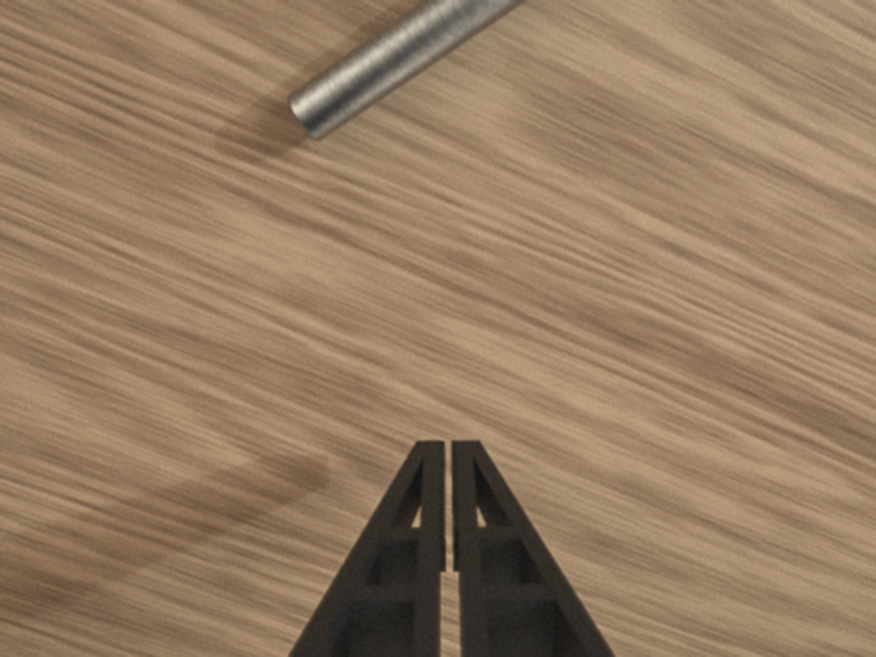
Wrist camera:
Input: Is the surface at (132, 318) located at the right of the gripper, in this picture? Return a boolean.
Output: false
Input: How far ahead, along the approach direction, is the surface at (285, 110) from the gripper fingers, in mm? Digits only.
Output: 14
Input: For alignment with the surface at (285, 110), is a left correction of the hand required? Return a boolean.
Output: true
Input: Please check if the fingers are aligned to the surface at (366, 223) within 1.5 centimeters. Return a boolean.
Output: false
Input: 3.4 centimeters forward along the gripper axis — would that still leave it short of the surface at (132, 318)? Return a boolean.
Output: false
